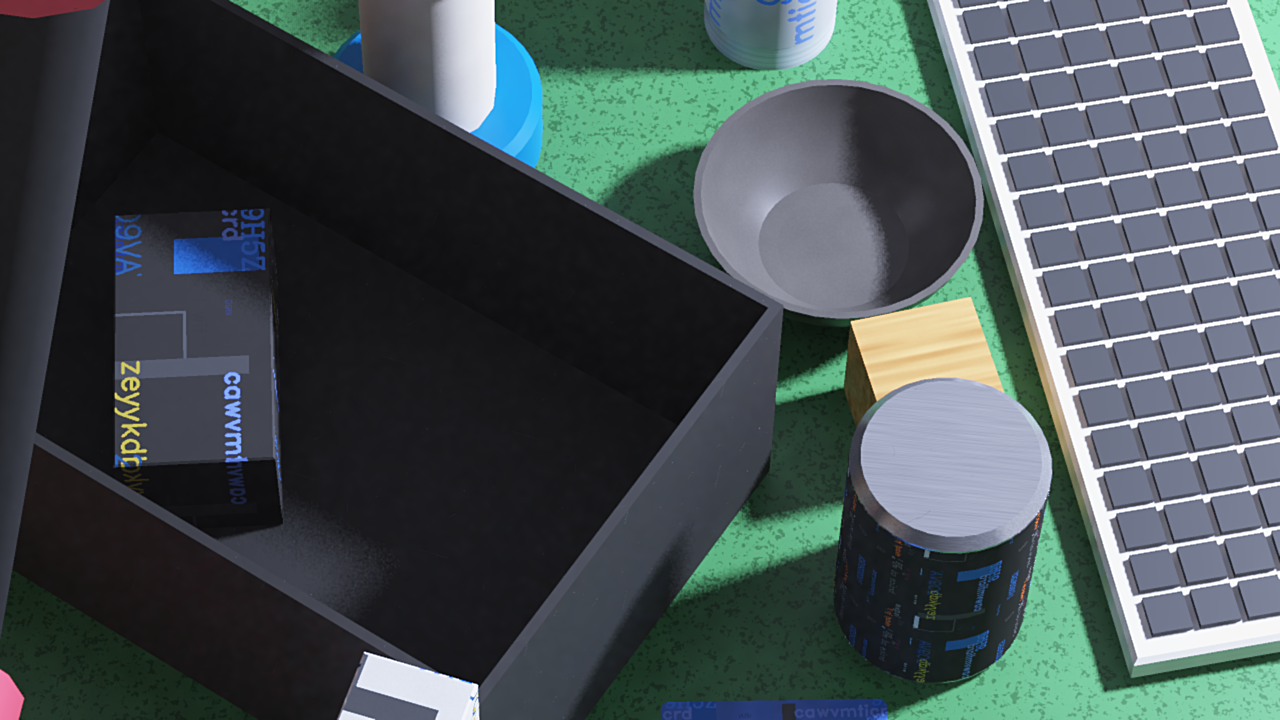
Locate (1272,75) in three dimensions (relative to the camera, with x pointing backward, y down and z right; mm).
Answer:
(-1688, -118, 263)

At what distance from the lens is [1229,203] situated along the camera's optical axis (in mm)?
1648

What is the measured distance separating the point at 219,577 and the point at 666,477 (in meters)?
0.165

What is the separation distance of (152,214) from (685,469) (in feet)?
0.827

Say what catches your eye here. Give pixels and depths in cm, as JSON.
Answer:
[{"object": "can", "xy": [940, 529], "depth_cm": 145.8}]

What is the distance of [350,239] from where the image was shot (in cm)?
164.8

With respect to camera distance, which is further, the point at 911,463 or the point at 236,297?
the point at 236,297

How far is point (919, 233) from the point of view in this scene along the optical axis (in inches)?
64.92

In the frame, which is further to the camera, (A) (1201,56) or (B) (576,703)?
(A) (1201,56)

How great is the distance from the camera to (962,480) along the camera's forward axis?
1469mm

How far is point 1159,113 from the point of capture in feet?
5.484

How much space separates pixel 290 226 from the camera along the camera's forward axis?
65.03 inches

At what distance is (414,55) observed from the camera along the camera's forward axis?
1.585 m

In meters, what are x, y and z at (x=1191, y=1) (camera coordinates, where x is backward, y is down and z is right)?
(-1.703, -0.150, 0.231)

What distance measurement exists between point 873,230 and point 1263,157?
0.535ft

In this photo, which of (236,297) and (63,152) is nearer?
(63,152)

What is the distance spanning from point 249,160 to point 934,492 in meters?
0.346

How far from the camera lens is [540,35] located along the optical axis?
5.606 ft
